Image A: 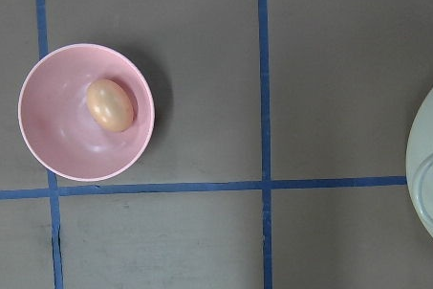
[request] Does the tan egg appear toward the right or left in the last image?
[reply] Left.
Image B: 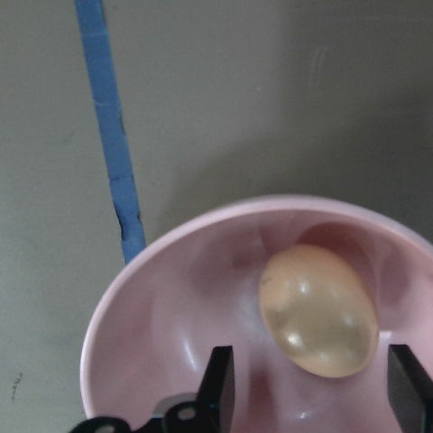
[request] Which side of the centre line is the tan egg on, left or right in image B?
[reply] Right.
